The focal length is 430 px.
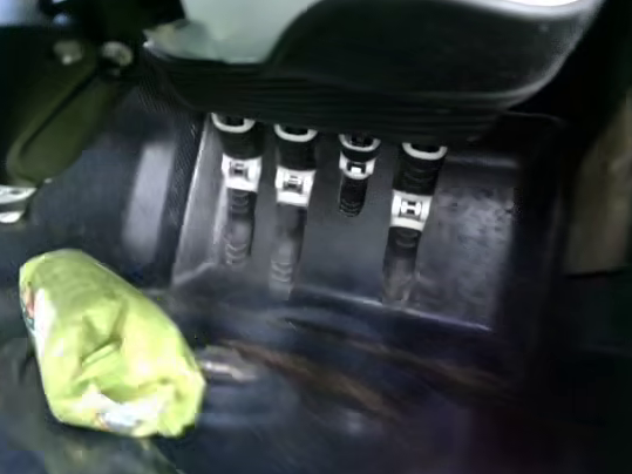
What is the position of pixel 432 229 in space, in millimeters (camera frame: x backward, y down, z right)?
(-341, -6, 94)

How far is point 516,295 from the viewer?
0.304 meters

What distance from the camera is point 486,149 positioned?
12.53 inches

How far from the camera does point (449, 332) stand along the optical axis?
324 mm

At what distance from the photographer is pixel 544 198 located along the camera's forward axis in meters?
0.292

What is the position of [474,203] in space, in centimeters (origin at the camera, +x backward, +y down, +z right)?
(-32.8, -2.6, 12.6)

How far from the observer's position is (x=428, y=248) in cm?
34.2

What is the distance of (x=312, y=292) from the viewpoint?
0.361 meters

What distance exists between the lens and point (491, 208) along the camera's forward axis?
0.322m

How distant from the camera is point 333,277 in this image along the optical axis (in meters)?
0.362

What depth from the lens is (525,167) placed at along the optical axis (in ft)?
1.010

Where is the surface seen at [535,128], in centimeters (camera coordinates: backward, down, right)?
(-29.1, -8.1, 16.6)
